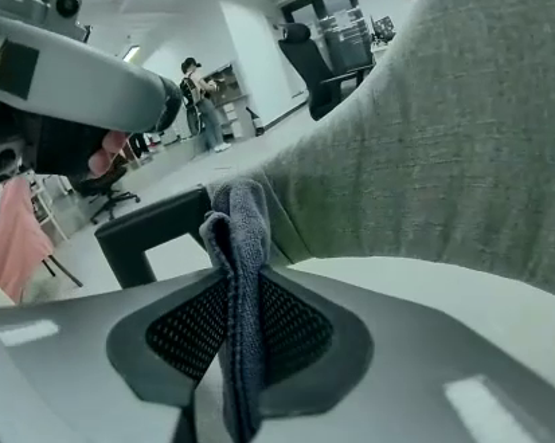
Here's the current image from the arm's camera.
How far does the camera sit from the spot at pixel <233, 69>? The camera is 2.526 m from the spot at pixel <233, 69>.
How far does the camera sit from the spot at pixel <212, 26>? The camera is 2.131 m from the spot at pixel <212, 26>.
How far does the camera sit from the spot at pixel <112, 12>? The camera is 1.285 m from the spot at pixel <112, 12>.
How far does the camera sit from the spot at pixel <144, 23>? The camera is 2.080 m from the spot at pixel <144, 23>.
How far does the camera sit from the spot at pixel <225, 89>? The camera is 2.774 m from the spot at pixel <225, 89>.
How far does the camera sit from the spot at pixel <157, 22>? The camera is 2.238 m from the spot at pixel <157, 22>.
